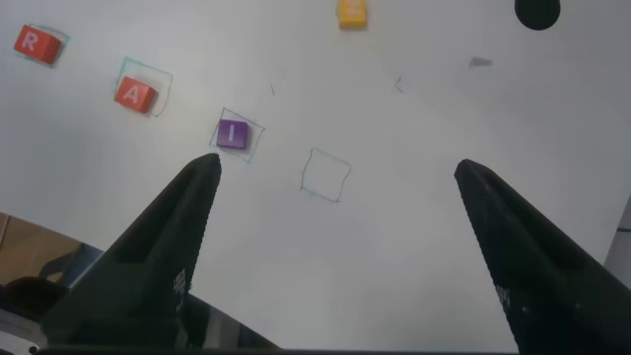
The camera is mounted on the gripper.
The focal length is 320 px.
Tell me how far into the scene the spot at 560,206 sits, measured from the camera.
Roughly 39.1 cm.
What's the depth to the spot at 188,115?
Roughly 36.1 cm from the viewpoint.
Need depth of the spot at 331,158 from the camera.
Roughly 37.2 cm.
